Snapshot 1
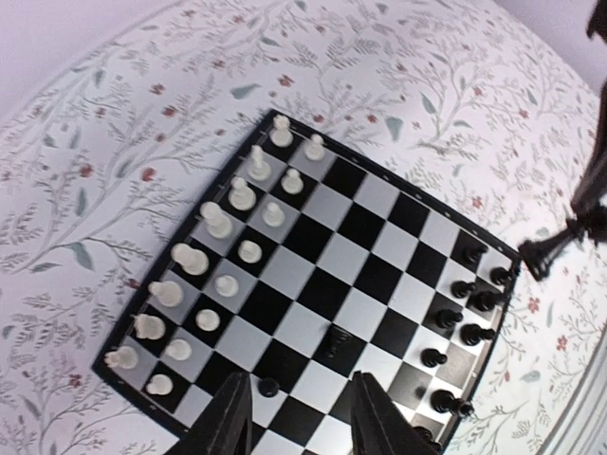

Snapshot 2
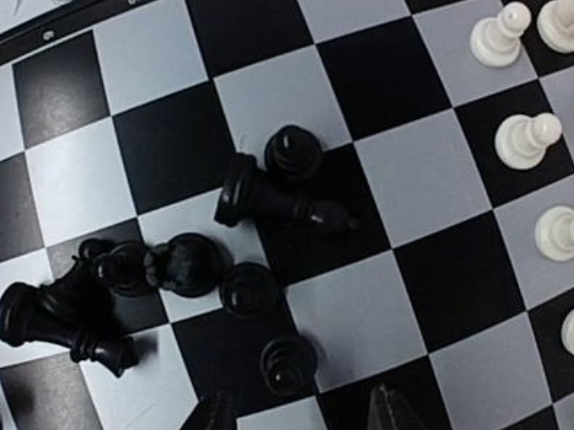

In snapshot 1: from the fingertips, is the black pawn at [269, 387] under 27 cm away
Yep
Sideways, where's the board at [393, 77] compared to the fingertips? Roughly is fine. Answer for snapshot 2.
Right by 3 cm
